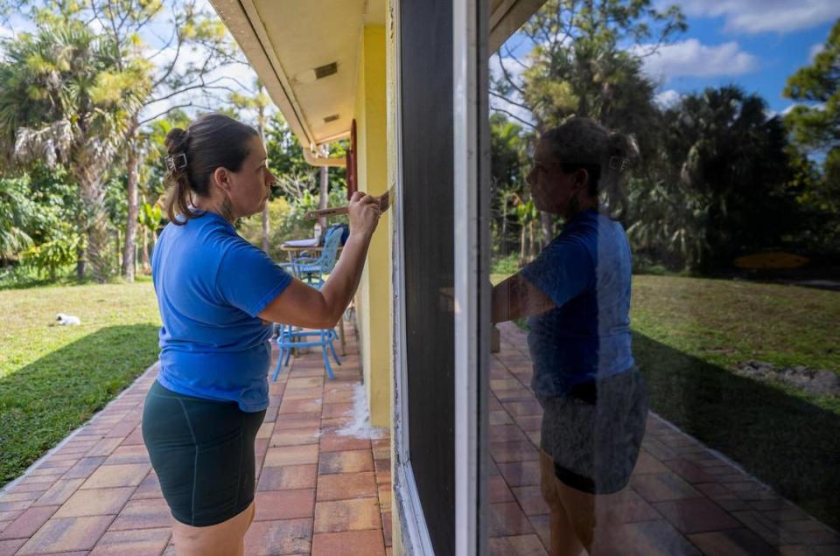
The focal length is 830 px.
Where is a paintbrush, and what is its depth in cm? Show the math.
Position in the image: (344, 210)
Edges: (304, 217), (393, 198)
Apparent span = √((393 - 304)² + (217 - 198)²) = 91 px
True span ≈ 28.7 cm
Distance from the camera = focal length × true span / apparent span = 830 × 28.7 / 91 = 261.8 cm
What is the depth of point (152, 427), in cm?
224.6
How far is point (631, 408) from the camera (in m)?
1.853
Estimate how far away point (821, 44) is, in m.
1.243
